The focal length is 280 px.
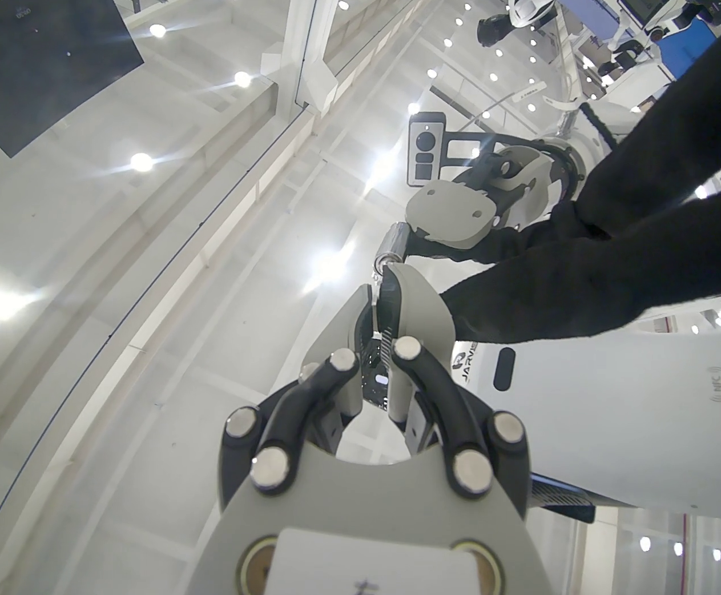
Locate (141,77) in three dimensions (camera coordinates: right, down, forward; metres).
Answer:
(-2.568, -2.564, 2.750)

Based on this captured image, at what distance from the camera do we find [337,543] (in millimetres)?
48

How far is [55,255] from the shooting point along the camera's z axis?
90.06 inches

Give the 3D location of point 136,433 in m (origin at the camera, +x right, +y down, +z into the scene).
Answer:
(-2.246, 1.363, 2.600)

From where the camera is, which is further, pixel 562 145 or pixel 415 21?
pixel 415 21

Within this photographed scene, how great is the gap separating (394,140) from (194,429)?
14.691 ft

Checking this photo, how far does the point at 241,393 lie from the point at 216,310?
961mm

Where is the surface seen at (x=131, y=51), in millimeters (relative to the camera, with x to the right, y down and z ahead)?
(-1989, -2126, 1973)

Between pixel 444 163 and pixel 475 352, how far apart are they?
30.4cm

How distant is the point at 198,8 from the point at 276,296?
3849 mm

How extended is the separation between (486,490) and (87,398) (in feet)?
10.65

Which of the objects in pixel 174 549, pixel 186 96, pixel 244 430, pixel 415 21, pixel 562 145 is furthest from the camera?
pixel 415 21

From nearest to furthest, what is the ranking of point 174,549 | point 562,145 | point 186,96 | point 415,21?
point 562,145 < point 174,549 < point 186,96 < point 415,21

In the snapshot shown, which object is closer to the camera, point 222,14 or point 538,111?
point 222,14

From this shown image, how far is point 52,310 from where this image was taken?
2258 millimetres

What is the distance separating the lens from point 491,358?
0.42 meters

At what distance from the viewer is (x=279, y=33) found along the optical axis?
3.30 m

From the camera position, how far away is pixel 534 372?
37.4 centimetres

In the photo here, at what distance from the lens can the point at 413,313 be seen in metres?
0.10

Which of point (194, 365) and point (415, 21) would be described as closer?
point (194, 365)

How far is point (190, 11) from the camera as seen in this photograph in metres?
2.91

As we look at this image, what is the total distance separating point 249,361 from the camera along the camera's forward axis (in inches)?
121.86

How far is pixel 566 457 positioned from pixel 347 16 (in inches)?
222.05
